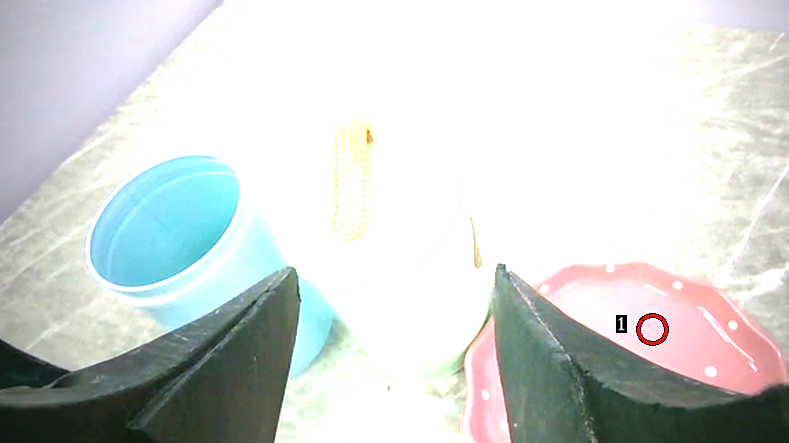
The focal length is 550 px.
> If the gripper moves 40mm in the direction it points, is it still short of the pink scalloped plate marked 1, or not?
yes
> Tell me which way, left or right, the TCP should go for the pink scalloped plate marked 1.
right
